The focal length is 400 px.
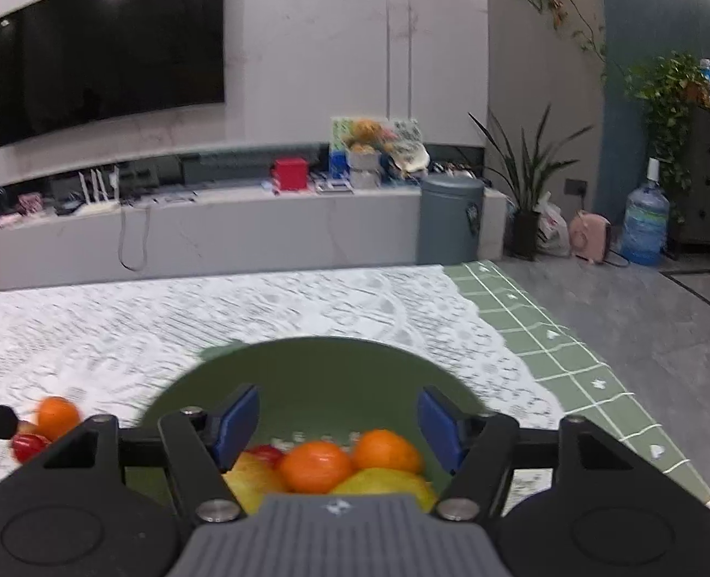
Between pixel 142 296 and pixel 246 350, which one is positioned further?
pixel 142 296

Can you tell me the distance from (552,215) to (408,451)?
1.927 metres

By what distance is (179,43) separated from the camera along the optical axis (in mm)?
1377

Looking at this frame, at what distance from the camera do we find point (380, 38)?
159.3 cm

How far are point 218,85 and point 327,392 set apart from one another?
1.612 m

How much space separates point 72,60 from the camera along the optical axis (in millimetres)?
1287

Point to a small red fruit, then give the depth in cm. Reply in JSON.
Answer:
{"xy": [28, 445], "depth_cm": 22.3}

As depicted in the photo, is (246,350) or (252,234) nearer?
(246,350)

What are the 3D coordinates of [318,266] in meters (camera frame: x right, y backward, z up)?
(-0.152, -1.698, 0.092)

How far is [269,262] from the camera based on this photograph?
5.451ft

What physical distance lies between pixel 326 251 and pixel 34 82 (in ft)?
5.381

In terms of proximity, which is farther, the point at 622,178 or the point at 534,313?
the point at 622,178

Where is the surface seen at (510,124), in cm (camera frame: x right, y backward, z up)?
(77.5, -181.8, 81.6)

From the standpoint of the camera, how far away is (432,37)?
63.78 inches

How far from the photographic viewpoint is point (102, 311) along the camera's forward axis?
0.484 m

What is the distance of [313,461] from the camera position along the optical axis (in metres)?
0.230

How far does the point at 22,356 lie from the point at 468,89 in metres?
1.964

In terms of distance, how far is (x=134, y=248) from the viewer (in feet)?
5.050
